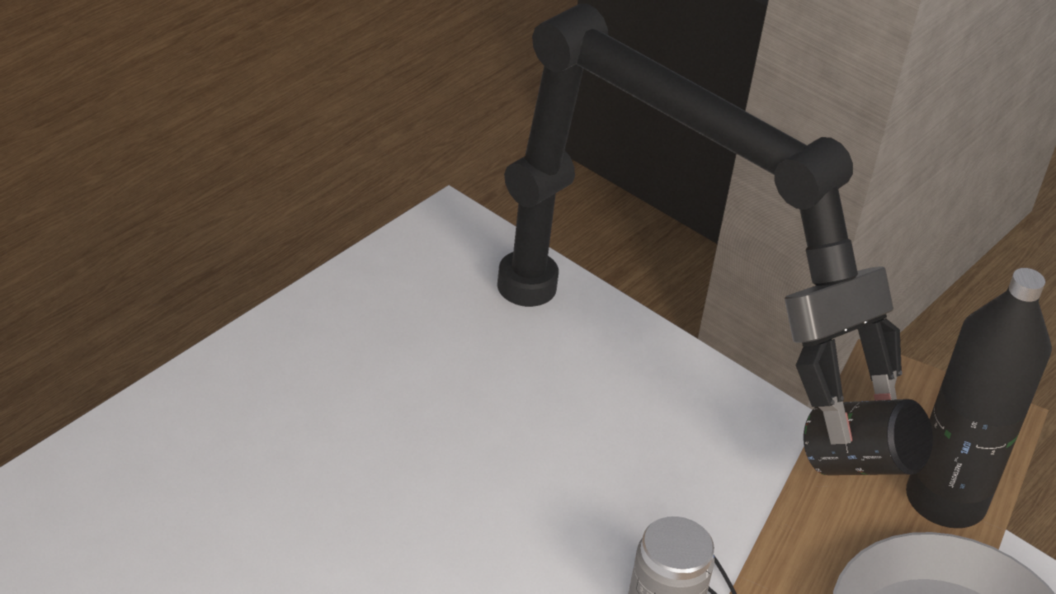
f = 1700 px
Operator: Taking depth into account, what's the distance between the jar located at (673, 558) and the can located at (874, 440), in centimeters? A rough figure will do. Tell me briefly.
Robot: Around 24cm, point to point.
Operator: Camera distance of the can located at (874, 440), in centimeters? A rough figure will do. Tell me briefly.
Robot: 165cm.
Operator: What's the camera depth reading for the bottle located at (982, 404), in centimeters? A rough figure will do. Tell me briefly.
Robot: I'd say 166cm.
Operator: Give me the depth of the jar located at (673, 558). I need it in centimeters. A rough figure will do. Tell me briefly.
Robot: Looks like 159cm.
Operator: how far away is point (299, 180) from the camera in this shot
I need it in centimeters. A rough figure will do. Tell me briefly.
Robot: Somewhere near 356cm.
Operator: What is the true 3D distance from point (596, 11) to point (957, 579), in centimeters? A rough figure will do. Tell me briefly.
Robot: They're about 68cm apart.
